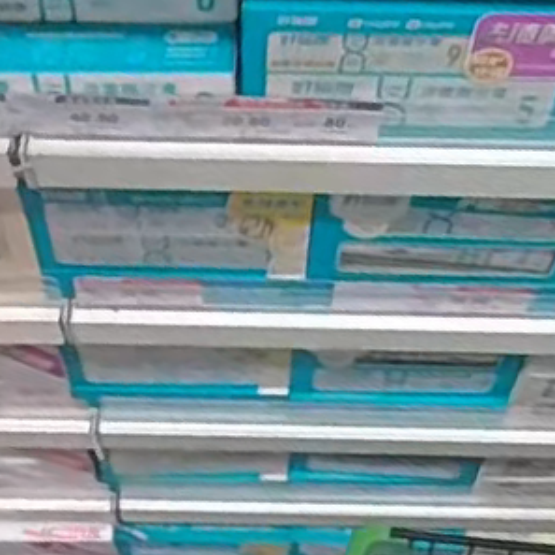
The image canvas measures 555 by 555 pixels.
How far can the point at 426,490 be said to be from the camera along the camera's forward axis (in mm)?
1228

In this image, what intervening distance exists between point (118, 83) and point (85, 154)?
0.195 feet

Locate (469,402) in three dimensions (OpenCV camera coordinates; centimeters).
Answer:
(19.3, 12.5, 105.4)

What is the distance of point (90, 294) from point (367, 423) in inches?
14.31

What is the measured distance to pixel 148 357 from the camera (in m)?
0.988

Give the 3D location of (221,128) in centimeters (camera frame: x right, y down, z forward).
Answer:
(-3.7, -9.9, 69.1)

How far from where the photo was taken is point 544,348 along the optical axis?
3.129 feet

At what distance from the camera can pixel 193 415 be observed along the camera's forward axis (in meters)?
1.084

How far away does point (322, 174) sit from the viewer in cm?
74.5

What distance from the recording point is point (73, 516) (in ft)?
4.143

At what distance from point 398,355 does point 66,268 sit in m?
0.322

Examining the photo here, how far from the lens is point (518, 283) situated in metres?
0.859

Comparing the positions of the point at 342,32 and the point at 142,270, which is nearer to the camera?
the point at 342,32

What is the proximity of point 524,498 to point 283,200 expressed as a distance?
2.042ft

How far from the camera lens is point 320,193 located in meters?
0.769

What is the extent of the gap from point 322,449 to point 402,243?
41.6 centimetres

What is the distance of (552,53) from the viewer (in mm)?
646

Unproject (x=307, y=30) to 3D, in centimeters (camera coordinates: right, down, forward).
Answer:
(1.8, -15.0, 63.2)

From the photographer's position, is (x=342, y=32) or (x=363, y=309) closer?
(x=342, y=32)
